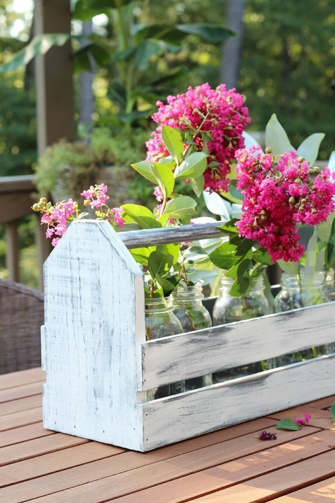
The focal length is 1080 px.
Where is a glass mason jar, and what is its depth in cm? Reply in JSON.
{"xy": [237, 314], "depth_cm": 158.4}
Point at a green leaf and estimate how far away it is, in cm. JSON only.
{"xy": [207, 31], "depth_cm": 420.6}
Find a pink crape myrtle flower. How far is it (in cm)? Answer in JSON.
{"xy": [210, 121], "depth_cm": 155.5}
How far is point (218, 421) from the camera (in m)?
1.469
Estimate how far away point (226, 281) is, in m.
1.577
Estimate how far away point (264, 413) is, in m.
1.525
